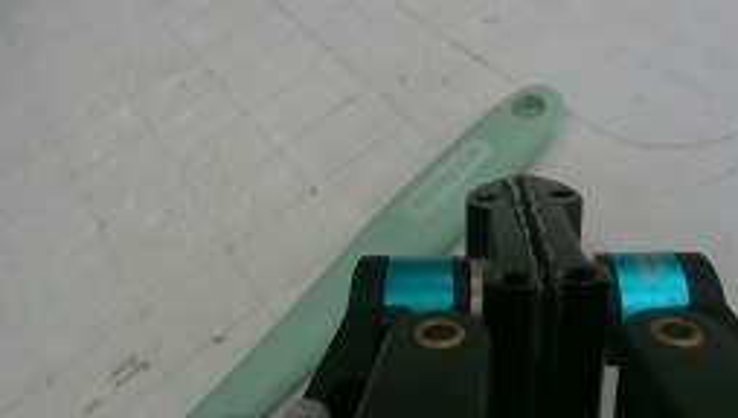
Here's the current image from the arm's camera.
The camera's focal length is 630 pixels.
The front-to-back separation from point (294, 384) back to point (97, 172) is 0.07 metres.
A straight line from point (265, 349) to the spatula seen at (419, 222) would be 0.04 metres long.
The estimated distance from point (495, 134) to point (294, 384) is 0.07 metres.
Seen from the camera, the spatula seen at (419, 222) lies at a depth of 0.12 metres.
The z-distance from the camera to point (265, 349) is 0.12 metres.
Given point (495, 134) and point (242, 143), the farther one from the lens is point (242, 143).
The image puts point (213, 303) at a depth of 0.14 metres.
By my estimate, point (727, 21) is 0.14 metres from the camera.
